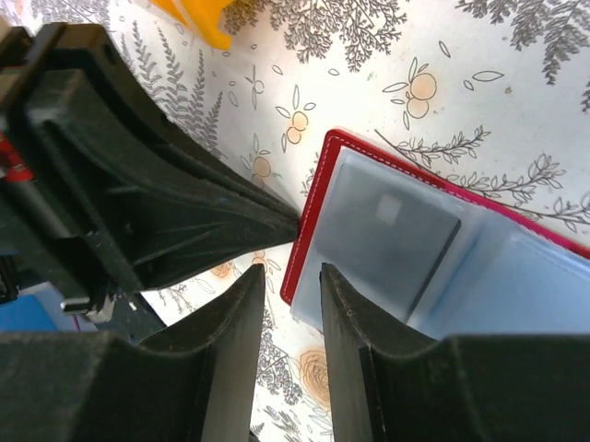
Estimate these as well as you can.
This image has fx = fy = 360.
What depth does the camera see the point at (24, 243) at?
Options: 12.2 cm | 20.8 cm
12.2 cm
Checking: how far is the point at (72, 75) from the point at (216, 39)?
Options: 6.7 cm | 1.4 cm | 2.4 cm | 4.0 cm
6.7 cm
Tell me how much more distant the point at (216, 39) is than the point at (72, 75).
Options: 17.1 cm | 4.7 cm | 2.5 cm | 9.0 cm
4.7 cm
Is the gap between the camera and the point at (556, 164) smaller than 5 cm?
Options: Yes | No
No
What's the spatial distance between the point at (556, 164) and the point at (486, 189)?
Options: 9.4 cm | 1.1 cm | 2.2 cm | 4.6 cm
2.2 cm
Depth of the point at (439, 263) from the viewer?
Options: 14.2 cm | 10.1 cm
14.2 cm
what depth is the point at (423, 58) at
Options: 23.5 cm | 13.3 cm | 41.7 cm | 7.5 cm
13.3 cm
Can you estimate how far the point at (423, 58) is from the point at (24, 243)?
Options: 33.2 cm | 15.6 cm
15.6 cm
